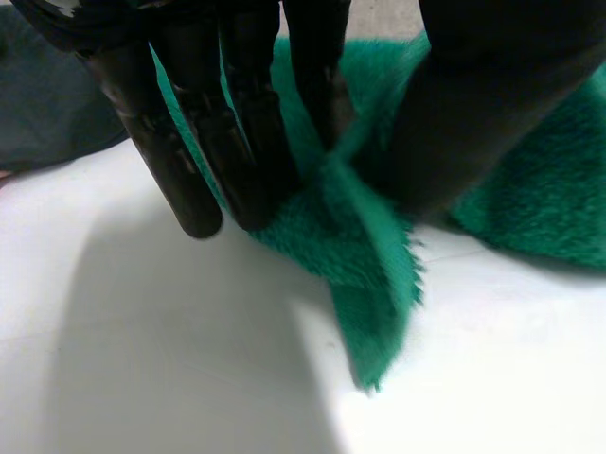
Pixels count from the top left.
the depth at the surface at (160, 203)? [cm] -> 18.0cm
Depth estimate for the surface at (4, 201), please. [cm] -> 17.3cm
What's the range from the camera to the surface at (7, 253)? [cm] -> 14.6cm
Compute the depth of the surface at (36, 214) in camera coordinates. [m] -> 0.167m
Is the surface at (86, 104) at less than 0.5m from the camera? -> Yes
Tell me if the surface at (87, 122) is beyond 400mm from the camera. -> No
